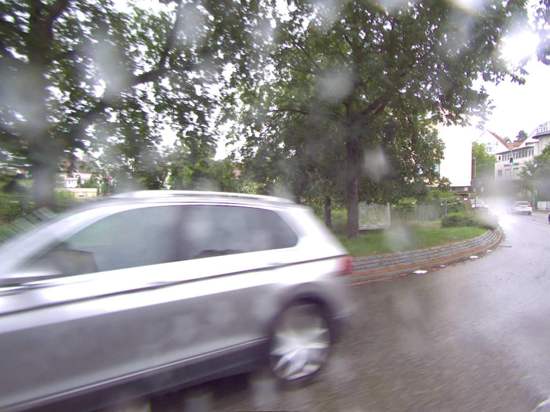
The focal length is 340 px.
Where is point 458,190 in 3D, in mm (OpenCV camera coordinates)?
(17524, -1459, 32636)

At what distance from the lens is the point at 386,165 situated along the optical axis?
507 inches

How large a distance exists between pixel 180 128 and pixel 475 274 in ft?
28.9

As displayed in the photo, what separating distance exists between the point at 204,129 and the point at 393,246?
24.6ft

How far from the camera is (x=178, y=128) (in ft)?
33.6

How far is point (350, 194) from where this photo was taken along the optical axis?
1207cm

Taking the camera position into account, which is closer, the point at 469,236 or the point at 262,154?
the point at 262,154

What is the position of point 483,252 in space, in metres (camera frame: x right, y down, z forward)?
(7.57, 1.64, 12.40)

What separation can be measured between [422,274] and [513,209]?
3719 cm

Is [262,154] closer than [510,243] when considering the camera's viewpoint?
Yes

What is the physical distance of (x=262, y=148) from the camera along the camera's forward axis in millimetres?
11218

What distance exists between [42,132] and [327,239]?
662 cm

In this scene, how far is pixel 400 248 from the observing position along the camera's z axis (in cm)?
986

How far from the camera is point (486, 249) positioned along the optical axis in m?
13.3

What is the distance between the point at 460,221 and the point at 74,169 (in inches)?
765

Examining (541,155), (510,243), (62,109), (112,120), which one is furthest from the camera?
(541,155)

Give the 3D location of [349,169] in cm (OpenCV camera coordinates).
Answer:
(257, -123, 1183)

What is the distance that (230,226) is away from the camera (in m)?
2.71

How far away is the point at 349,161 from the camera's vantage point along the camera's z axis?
11704 millimetres

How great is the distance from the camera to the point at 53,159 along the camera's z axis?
561 cm

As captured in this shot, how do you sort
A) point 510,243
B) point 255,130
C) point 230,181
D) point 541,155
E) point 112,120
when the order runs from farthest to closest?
point 541,155 → point 510,243 → point 230,181 → point 112,120 → point 255,130

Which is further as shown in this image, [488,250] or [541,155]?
[541,155]

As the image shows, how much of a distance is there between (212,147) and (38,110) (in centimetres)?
583
